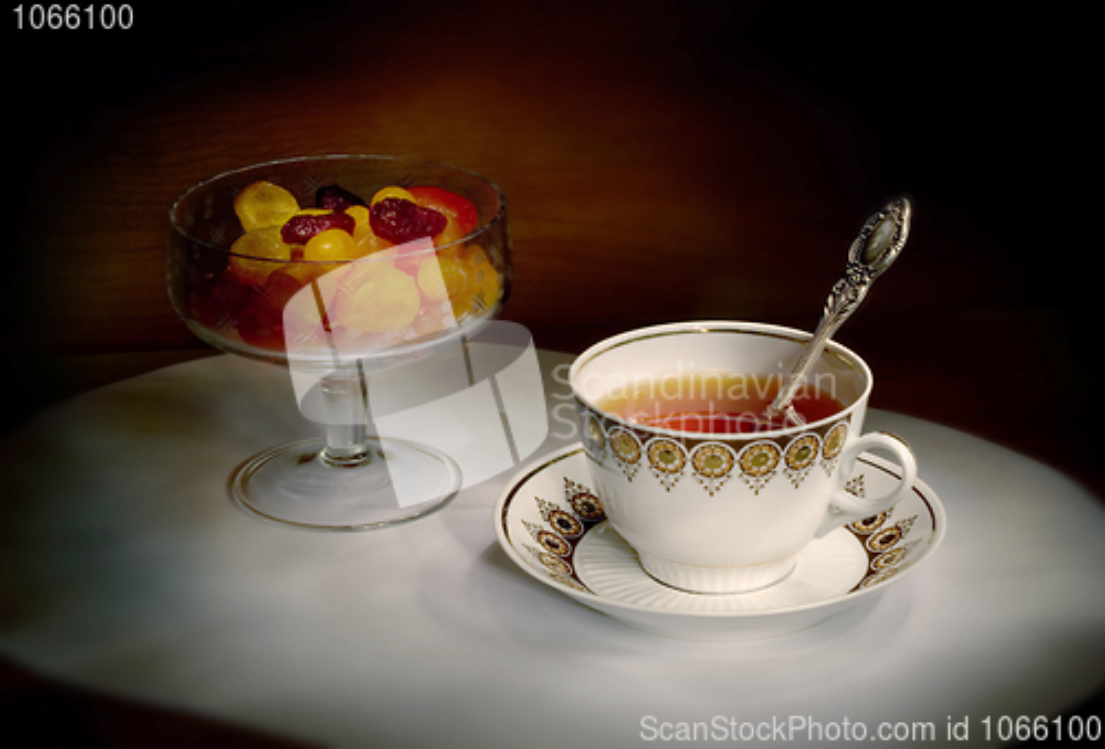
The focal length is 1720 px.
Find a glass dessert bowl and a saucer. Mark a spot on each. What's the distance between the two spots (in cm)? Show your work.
Glass dessert bowl: pixel (341, 310), depth ≈ 58.4 cm
Saucer: pixel (637, 599), depth ≈ 54.4 cm
Difference in the image plane ≈ 13.5 cm
Depth difference = 58.4 - 54.4 = 4.0 cm
Straight-line distance = √(difference in the image plane² + depth difference²) = √(13.5² + 4.0²) = 14.1 cm
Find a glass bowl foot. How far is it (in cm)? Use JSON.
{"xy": [348, 484], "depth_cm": 65.4}
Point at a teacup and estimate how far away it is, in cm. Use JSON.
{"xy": [725, 473], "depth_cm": 51.6}
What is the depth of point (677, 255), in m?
0.846
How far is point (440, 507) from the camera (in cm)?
63.1
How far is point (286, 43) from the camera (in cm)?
76.1
